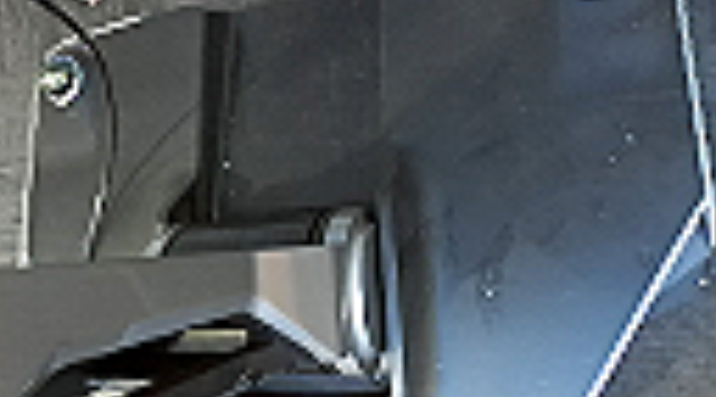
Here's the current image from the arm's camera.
By how much does the camera's distance to the spot at (170,114) exceed its distance to the spot at (702,181)? Answer: 15.7 cm
which of the spot at (310,220) and the spot at (226,103) does the camera see from farther away Answer: the spot at (226,103)
Estimate the distance from the camera to the spot at (344,243). Answer: 33.8 cm
